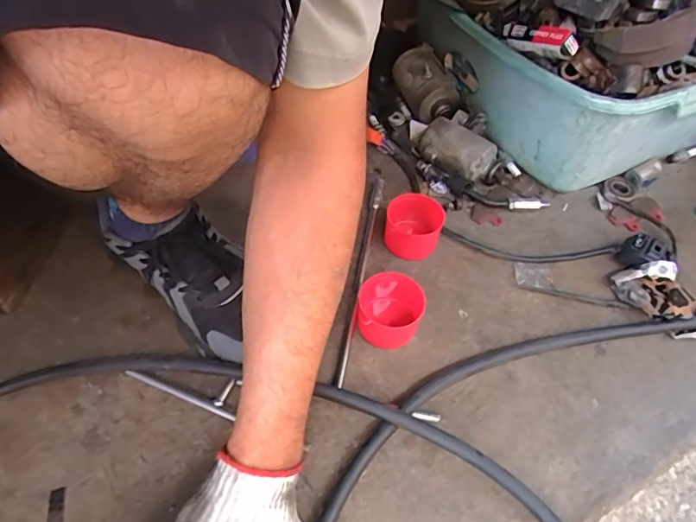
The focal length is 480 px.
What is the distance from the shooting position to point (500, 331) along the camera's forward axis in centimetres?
52.8

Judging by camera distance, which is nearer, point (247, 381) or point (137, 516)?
point (247, 381)

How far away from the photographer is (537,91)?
0.581 m

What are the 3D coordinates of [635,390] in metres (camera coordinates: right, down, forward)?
(0.289, 0.129, 0.485)

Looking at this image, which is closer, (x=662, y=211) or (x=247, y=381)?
(x=247, y=381)

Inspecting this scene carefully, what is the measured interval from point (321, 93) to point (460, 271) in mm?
341

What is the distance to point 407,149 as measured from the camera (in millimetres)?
707

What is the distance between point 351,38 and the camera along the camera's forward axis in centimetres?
27.0

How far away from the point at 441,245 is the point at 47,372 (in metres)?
0.446

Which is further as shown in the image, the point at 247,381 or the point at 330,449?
the point at 330,449

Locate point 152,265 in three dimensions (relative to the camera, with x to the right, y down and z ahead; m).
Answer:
(-0.184, 0.004, 0.456)

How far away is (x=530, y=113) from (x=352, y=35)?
0.411 metres

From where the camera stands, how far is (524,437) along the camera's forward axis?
18.00 inches

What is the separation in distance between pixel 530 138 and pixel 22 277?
63.3cm

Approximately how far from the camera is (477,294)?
1.837ft

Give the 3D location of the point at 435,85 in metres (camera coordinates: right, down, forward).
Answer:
(0.126, -0.252, 0.694)

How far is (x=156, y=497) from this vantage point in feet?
1.363

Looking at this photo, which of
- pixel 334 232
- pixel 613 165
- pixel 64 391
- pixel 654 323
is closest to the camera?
pixel 334 232

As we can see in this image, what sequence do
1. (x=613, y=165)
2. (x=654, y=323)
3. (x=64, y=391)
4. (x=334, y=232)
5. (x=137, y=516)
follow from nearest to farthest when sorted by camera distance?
(x=334, y=232), (x=137, y=516), (x=64, y=391), (x=654, y=323), (x=613, y=165)

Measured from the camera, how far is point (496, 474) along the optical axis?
0.413m

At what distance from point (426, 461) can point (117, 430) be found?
28.5 centimetres

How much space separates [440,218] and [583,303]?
189 mm

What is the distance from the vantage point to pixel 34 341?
0.504m
